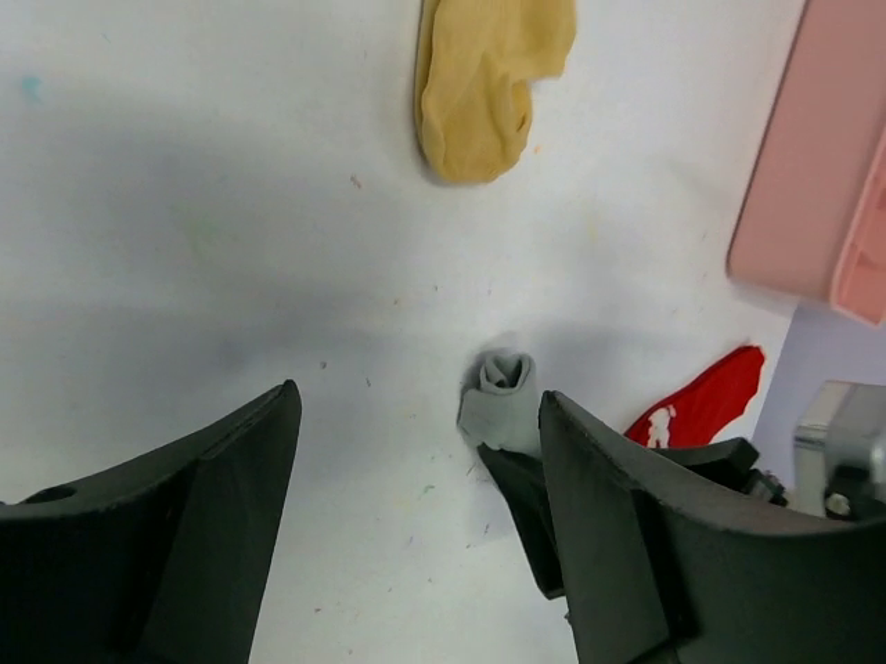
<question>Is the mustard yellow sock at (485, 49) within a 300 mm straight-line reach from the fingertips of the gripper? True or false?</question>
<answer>true</answer>
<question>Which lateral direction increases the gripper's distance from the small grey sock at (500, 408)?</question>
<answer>left</answer>
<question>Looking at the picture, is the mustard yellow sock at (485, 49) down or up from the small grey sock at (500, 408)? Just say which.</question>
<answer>up</answer>
